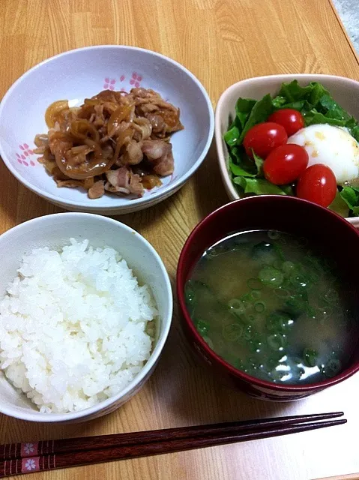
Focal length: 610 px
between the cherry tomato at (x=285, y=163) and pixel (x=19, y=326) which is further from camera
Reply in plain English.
The cherry tomato at (x=285, y=163) is deeper.

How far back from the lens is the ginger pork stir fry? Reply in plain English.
That's 17.0 inches.

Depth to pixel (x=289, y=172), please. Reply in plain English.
Pixel (x=289, y=172) sits about 16.3 inches away.

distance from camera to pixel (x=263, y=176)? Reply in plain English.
The depth is 16.8 inches.

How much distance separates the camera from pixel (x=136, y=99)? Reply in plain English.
Approximately 17.9 inches.

